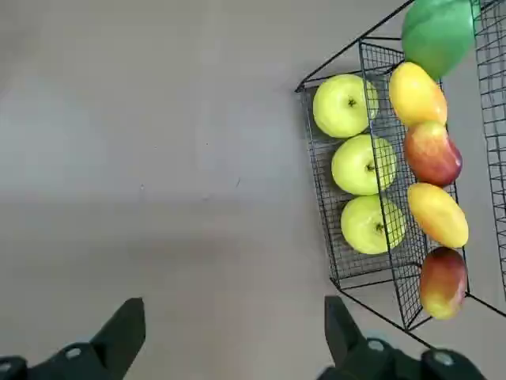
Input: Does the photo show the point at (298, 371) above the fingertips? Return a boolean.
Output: False
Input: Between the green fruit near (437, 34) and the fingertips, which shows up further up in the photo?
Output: The green fruit near (437, 34)
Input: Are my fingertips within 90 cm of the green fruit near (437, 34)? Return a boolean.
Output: True
